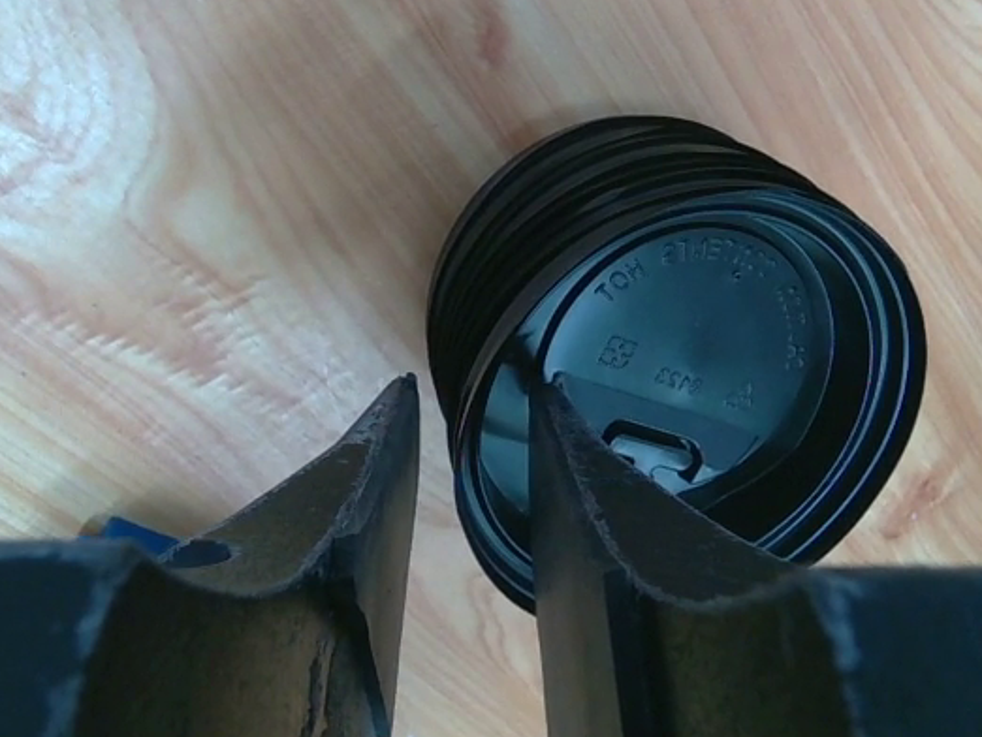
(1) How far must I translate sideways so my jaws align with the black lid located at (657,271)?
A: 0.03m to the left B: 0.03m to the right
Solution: B
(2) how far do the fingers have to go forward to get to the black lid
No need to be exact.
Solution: 0.02m.
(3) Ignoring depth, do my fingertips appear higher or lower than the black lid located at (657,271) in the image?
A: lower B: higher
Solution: A
